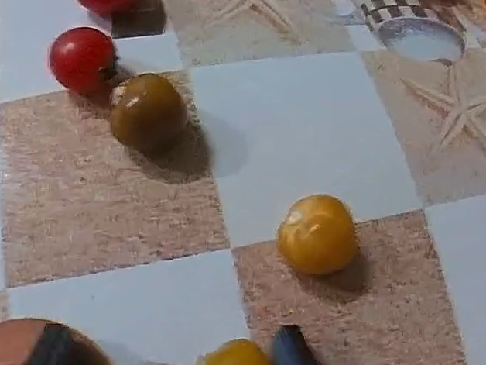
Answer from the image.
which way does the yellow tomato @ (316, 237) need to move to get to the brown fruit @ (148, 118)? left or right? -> left
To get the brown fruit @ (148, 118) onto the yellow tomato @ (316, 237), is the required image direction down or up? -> down
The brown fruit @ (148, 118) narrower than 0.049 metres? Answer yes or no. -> yes
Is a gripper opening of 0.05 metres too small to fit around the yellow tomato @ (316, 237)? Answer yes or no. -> no
